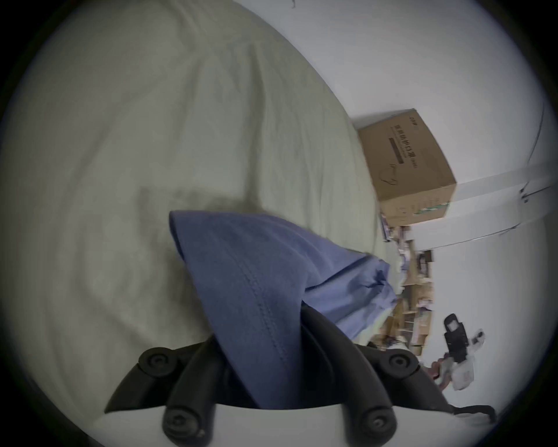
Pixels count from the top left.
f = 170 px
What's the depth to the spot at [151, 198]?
Estimated at 7.7 cm.
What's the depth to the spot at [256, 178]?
Estimated at 14.3 cm.
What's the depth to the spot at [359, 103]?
Estimated at 78.6 cm.
